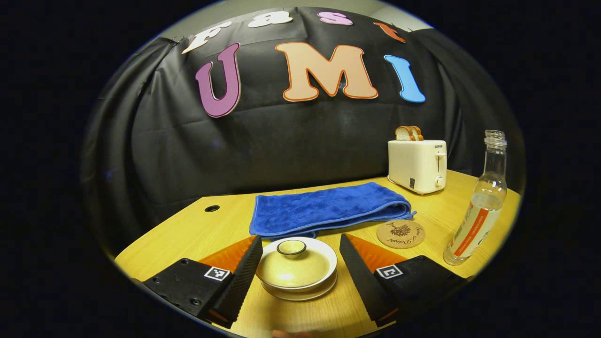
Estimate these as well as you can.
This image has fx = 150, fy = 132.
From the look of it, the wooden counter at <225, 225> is 30.4cm from the camera.
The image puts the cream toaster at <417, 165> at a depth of 29.9cm.
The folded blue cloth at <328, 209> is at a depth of 28.2cm.
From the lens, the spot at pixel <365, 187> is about 36.0cm away.
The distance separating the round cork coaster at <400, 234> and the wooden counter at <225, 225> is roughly 36.1cm.
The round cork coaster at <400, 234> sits 18.6cm from the camera.
